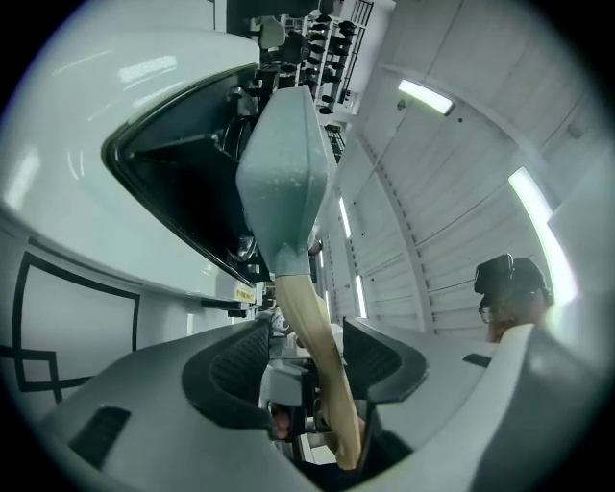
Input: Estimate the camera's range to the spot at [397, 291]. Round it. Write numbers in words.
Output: two hundred forty-one centimetres
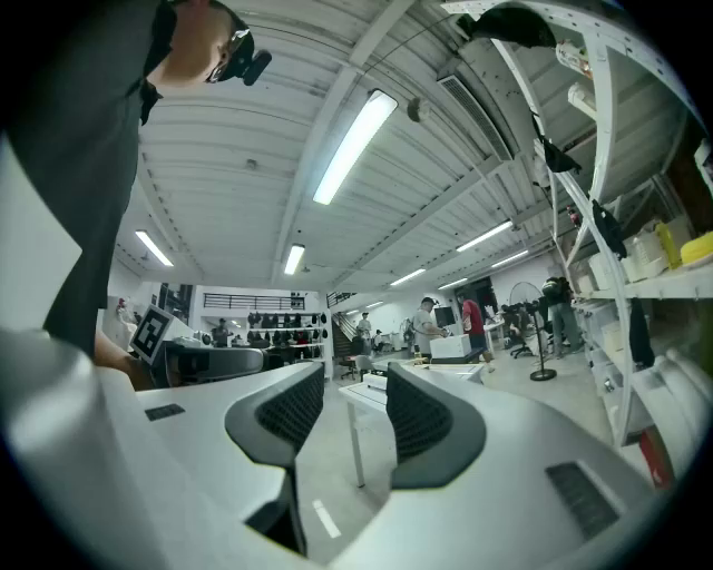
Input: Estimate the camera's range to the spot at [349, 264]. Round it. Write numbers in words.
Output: four hundred twenty-six centimetres
